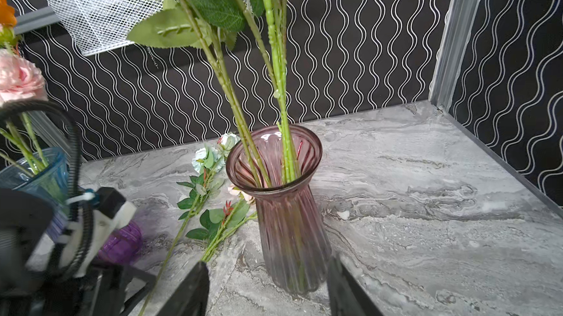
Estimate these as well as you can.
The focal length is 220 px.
**Question:** In OpenGL-style texture coordinates with v = 0 at the bottom of the image, which has the greater v, the blue vase located at (x=45, y=185) or the purple-brown ribbed vase located at (x=294, y=239)?
1. the purple-brown ribbed vase
2. the blue vase
**Answer:** 2

**Question:** Is the gripper's left side, from the camera's view, the side facing the pale pink flower located at (x=13, y=88)?
1. no
2. yes
**Answer:** 2

**Question:** To hold on to the pale pink flower located at (x=13, y=88) for as long as possible while panning, which way should the camera go, left or right?
1. right
2. left
**Answer:** 2

**Question:** To push the blue vase located at (x=45, y=185) toward the purple-brown ribbed vase located at (x=294, y=239), which side of the blue vase located at (x=45, y=185) does my hand go on, right or left, from the camera's view?
1. right
2. left
**Answer:** 2

**Question:** If this photo were mirrored by mistake, on which side of the purple-brown ribbed vase located at (x=294, y=239) would the blue vase located at (x=45, y=185) appear, left or right?
1. right
2. left
**Answer:** 1

